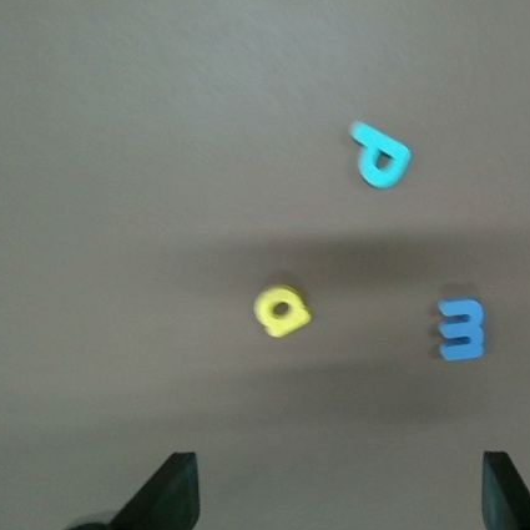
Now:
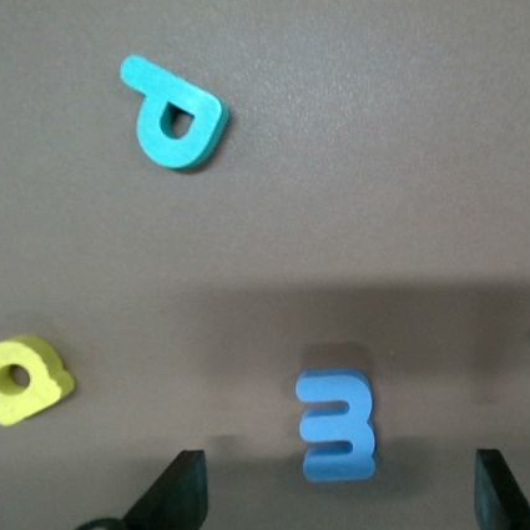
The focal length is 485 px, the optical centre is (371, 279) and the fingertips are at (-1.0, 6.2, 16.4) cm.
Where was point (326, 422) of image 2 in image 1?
[456, 327]
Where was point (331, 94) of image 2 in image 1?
[464, 138]
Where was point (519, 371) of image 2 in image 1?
out of view
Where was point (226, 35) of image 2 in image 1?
[408, 107]
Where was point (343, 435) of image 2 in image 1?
[466, 334]
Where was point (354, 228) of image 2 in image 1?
[473, 216]
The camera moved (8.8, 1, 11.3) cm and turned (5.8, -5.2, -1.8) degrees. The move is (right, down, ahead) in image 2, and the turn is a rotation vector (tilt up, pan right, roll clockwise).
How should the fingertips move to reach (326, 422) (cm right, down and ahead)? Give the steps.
Same point in image 1: (456, 327)
Lens distortion: small
Corrected for the turn = (456, 327) rotated by (-5.8, 5.2, 1.8) degrees = (502, 382)
Shift in x = 502 - 326 = 176 px
Pixels from centre = 502 - 371 = 131 px
Depth = (focal length * move right - pixels from centre * move ahead) / shift = (485 * 8.8 - 131 * 11.3) / 176 = (4268 - 1480.3) / 176 = 2787.7 / 176 = 15.8 cm
Right of the camera = (x - centre x) * depth / focal length = (326 - 371) * 15.8 / 485 = -1.5 cm
Down from the camera = (y - centre y) * depth / focal length = (422 - 279) * 15.8 / 485 = 4.7 cm
Offset = (right, down, depth) - fingertips = (-1.5, 4.7, 15.8) - (-1.0, 6.2, 16.4) = (-0.5, -1.5, -0.6) cm
Between the fingers? maybe
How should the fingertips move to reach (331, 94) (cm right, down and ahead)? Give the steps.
Same point in image 1: (464, 138)
Lens distortion: small
Corrected for the turn = (464, 138) rotated by (-5.8, 5.2, 1.8) degrees = (511, 191)
Shift in x = 511 - 331 = 180 px
Pixels from centre = 511 - 371 = 140 px
Depth = (focal length * move right - pixels from centre * move ahead) / shift = (485 * 8.8 - 140 * 11.3) / 180 = (4268 - 1582) / 180 = 2686 / 180 = 14.9 cm
Right of the camera = (x - centre x) * depth / focal length = (331 - 371) * 14.9 / 485 = -1.2 cm
Down from the camera = (y - centre y) * depth / focal length = (94 - 279) * 14.9 / 485 = -5.7 cm
Offset = (right, down, depth) - fingertips = (-1.2, -5.7, 14.9) - (-1.0, 6.2, 16.4) = (-0.2, -11.9, -1.5) cm
Between the fingers? no
